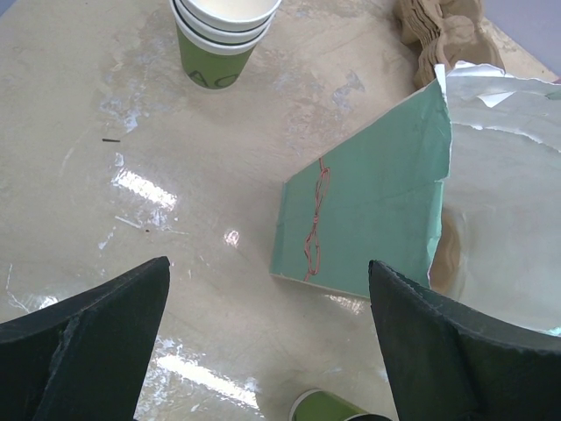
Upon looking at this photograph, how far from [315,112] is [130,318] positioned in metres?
0.364

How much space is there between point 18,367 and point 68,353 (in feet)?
0.050

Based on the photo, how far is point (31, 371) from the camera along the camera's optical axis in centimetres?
6.8

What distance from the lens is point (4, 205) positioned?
0.315m

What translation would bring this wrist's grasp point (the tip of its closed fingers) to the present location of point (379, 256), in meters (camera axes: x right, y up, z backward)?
(0.057, 0.002, -0.029)

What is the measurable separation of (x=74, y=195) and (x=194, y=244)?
12.5 centimetres

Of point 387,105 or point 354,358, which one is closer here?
point 354,358

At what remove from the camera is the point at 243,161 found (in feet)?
1.277

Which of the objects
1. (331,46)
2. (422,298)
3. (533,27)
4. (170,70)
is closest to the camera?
(422,298)

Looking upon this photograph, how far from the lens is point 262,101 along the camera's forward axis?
40.7 cm

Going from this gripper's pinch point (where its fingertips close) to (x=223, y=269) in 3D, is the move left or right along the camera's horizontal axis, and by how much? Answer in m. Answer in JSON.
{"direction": "left", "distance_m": 0.059}

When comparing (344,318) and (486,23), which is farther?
(486,23)

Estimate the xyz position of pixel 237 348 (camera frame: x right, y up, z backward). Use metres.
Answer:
(-0.051, -0.142, -0.359)

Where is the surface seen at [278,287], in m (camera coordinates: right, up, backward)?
(-0.009, -0.082, -0.381)

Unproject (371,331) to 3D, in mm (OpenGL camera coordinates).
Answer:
(102, -142, -406)

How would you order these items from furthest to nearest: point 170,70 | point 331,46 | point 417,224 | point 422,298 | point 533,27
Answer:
point 533,27
point 331,46
point 170,70
point 417,224
point 422,298

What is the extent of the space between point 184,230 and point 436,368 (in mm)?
312

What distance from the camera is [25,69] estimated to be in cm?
33.6

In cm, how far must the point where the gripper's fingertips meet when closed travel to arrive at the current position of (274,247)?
23.2

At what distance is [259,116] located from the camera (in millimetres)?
403

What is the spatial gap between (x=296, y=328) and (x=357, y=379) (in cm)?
9.6

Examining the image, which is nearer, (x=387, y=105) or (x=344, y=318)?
(x=344, y=318)

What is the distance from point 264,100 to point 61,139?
219 mm

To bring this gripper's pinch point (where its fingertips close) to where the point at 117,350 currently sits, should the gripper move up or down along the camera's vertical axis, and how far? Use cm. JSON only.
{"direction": "down", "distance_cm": 1.7}

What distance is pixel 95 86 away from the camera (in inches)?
13.92

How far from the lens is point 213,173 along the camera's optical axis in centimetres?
37.7

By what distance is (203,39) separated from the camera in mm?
280
